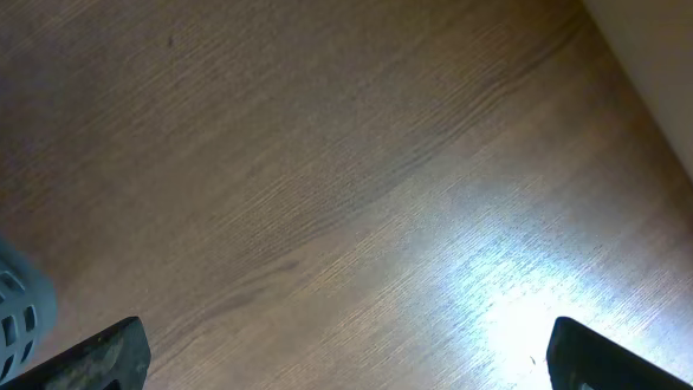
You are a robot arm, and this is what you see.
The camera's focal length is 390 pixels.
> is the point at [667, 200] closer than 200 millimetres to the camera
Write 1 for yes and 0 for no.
0
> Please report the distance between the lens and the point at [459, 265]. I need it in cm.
Maybe 36.9 centimetres.
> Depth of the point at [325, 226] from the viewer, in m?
Around 0.350 metres.
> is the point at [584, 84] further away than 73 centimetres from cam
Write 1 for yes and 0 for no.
0
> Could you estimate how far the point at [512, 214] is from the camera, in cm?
I'd estimate 37.3 centimetres.
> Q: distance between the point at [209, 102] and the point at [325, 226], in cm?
About 14.8 centimetres apart.
